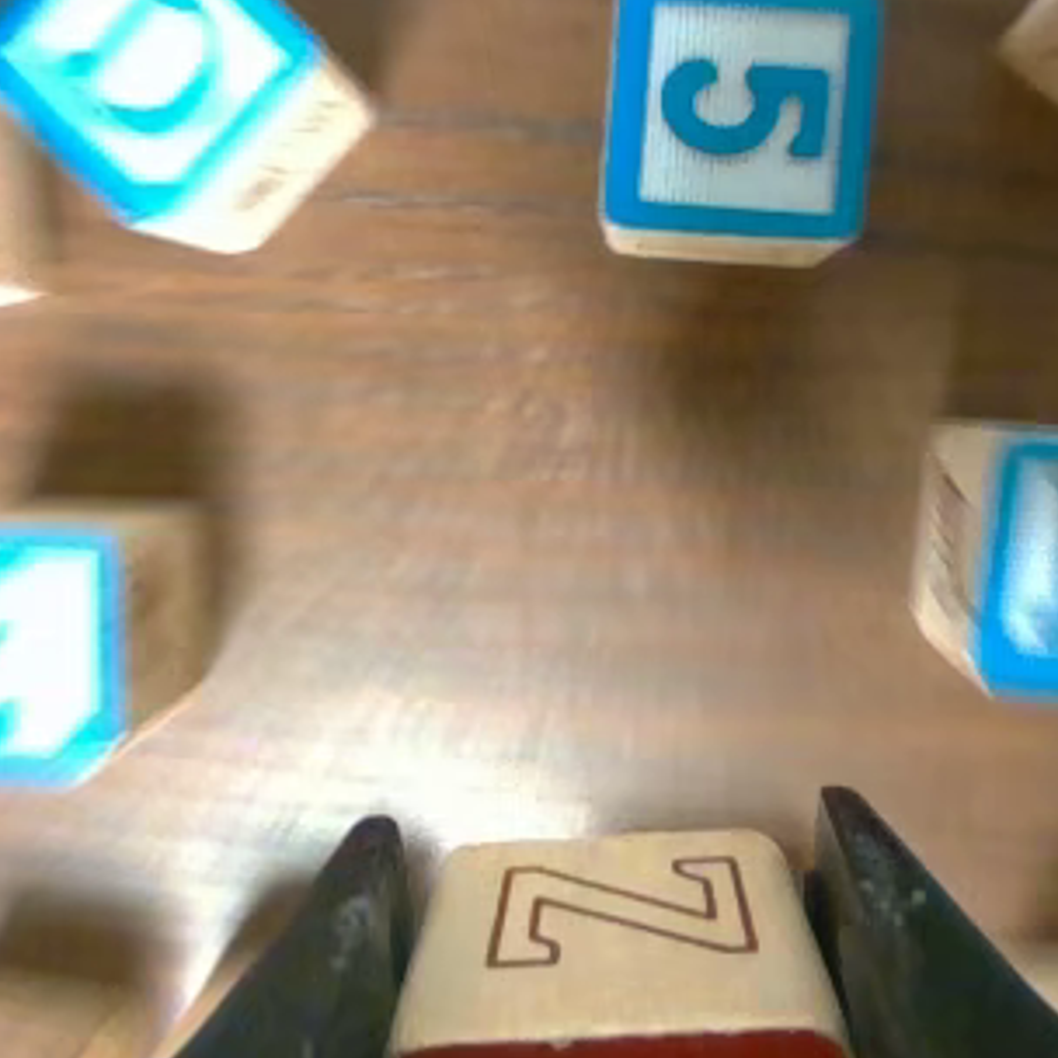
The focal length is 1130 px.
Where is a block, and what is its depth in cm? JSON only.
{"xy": [743, 88], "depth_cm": 13.0}
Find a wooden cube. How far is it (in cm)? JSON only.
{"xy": [617, 986], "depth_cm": 7.0}
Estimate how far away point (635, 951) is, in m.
0.07
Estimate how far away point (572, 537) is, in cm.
16.7
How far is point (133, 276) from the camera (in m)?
0.17
